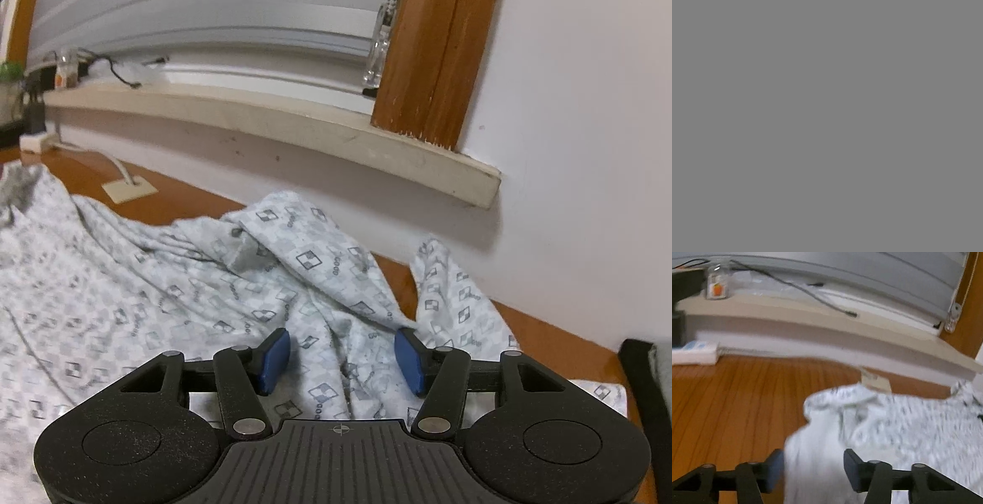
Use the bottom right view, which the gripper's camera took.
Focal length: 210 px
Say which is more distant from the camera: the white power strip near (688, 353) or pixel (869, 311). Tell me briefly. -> Of the two, the white power strip near (688, 353) and pixel (869, 311), the farther is pixel (869, 311).
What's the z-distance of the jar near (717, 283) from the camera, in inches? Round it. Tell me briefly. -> The depth of the jar near (717, 283) is 12 inches.
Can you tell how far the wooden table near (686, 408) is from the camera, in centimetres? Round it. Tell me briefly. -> From the viewpoint of this photo, the wooden table near (686, 408) is 24 centimetres away.
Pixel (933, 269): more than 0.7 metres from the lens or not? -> No.
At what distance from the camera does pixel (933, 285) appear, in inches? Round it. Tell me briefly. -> Pixel (933, 285) lies at roughly 18 inches from the camera.
